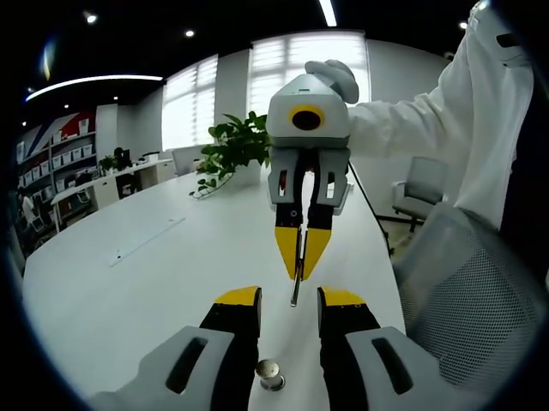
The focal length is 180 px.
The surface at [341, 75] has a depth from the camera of 11.6 cm.
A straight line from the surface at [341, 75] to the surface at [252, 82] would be 287.1 cm long.
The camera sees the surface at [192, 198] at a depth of 68.1 cm.
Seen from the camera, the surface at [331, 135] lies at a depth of 14.4 cm.
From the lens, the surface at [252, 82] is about 226.1 cm away.
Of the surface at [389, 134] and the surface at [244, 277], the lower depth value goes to the surface at [389, 134].
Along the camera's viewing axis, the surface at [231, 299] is 8.4 cm out.
